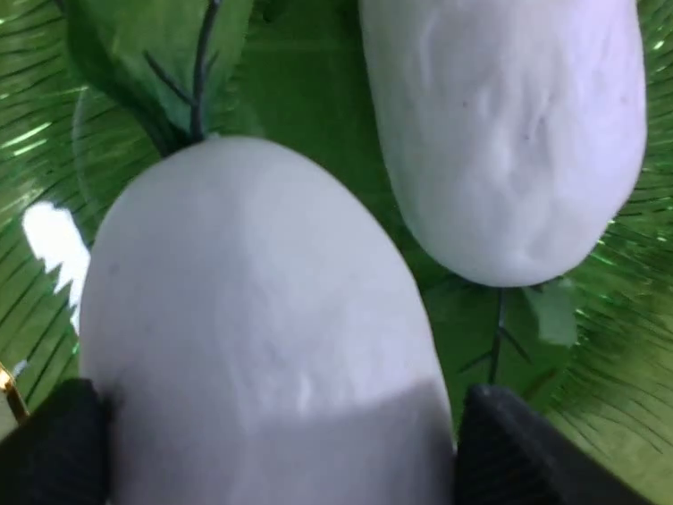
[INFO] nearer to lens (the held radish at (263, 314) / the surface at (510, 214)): the held radish at (263, 314)
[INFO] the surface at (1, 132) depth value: 17 centimetres
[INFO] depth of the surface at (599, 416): 24 centimetres
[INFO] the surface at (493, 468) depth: 10 centimetres
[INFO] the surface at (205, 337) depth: 10 centimetres
